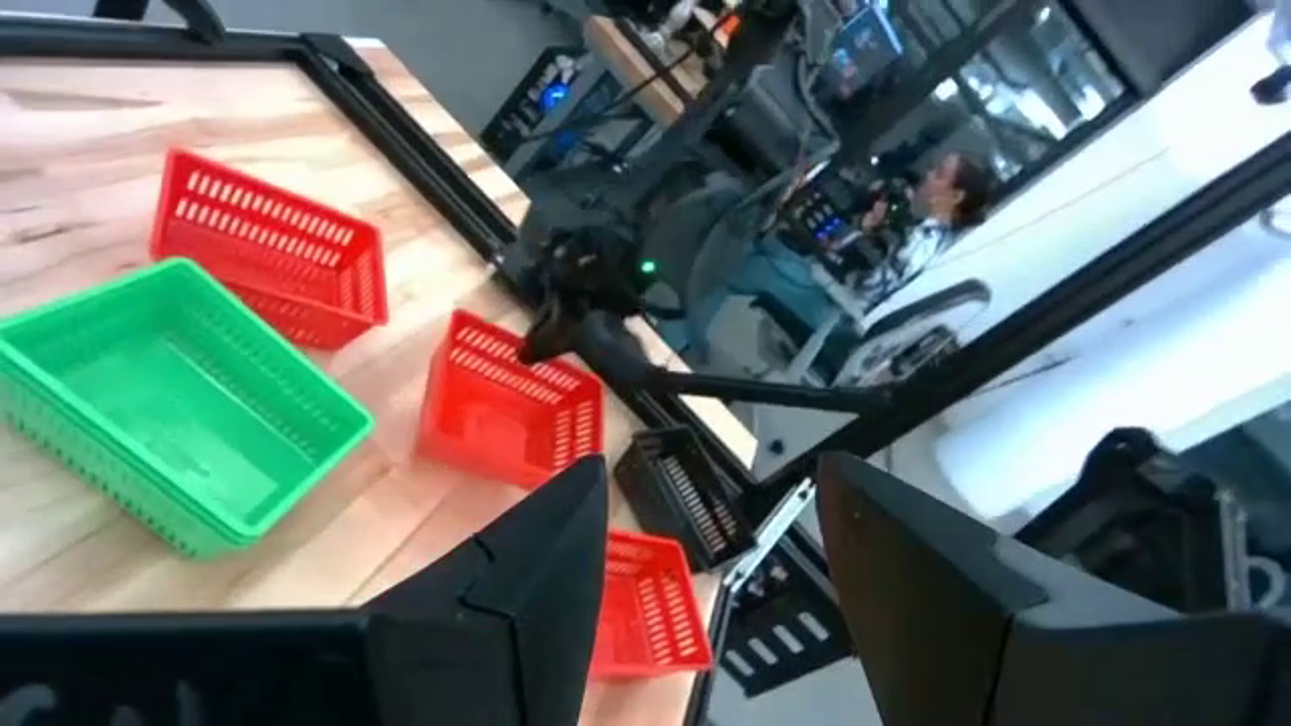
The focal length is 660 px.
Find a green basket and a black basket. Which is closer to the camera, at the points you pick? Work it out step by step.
Green basket: at (158, 386), depth ≈ 40.1 cm
Black basket: at (696, 501), depth ≈ 73.5 cm
Comparison: 40.1 < 73.5
Closer to the camera: green basket
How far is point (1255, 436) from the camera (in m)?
3.737
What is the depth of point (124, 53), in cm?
54.9
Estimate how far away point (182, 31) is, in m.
0.599
